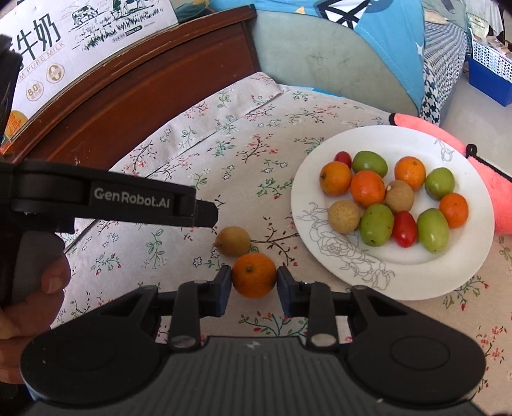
Measured across, the brown longan comes to 30 millimetres.
From the lens, the floral cloth is about 325 millimetres away.
